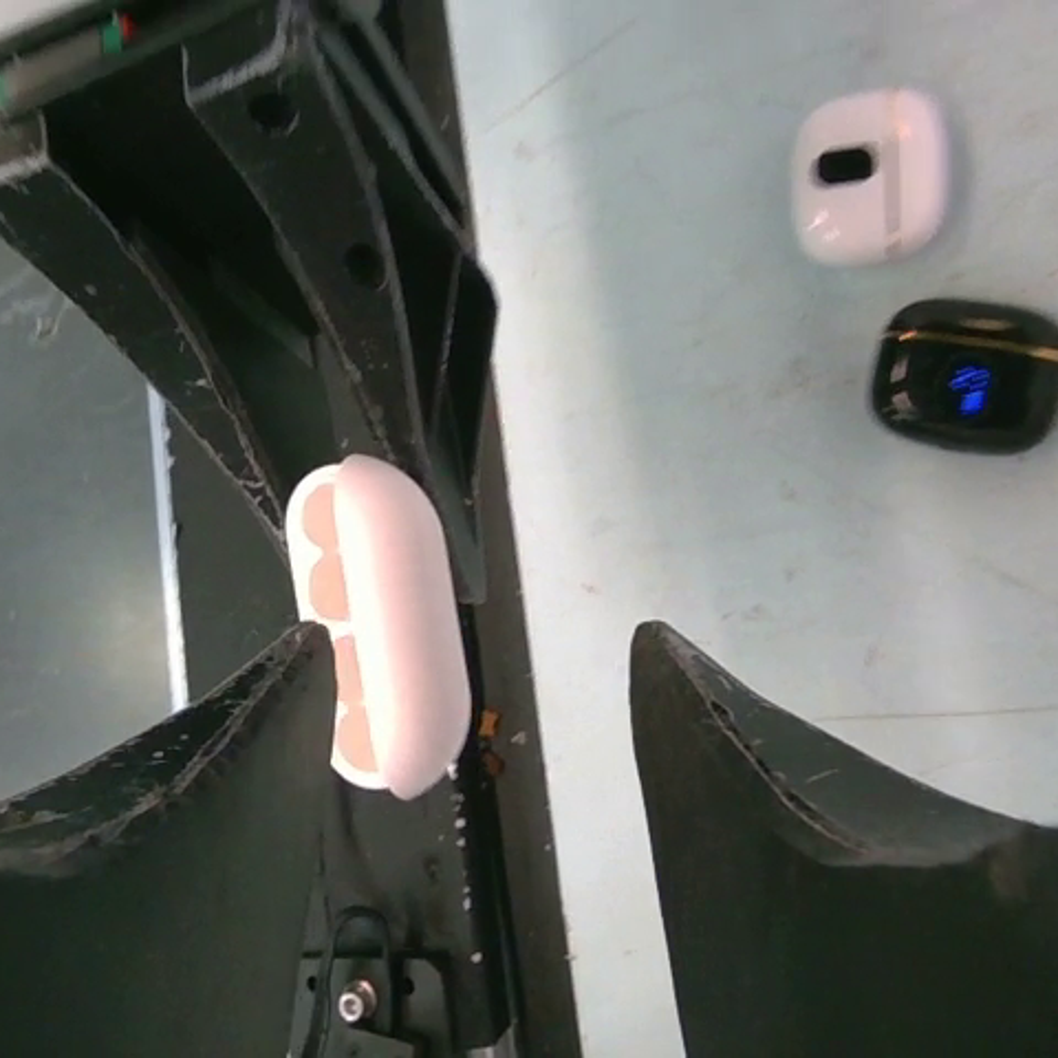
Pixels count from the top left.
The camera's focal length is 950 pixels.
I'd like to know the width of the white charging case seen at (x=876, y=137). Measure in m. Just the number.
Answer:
0.045
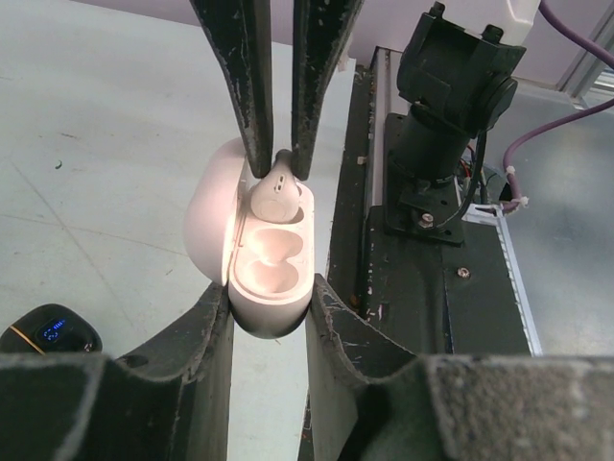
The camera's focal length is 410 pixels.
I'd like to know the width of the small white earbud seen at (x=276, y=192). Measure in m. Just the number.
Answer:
0.014
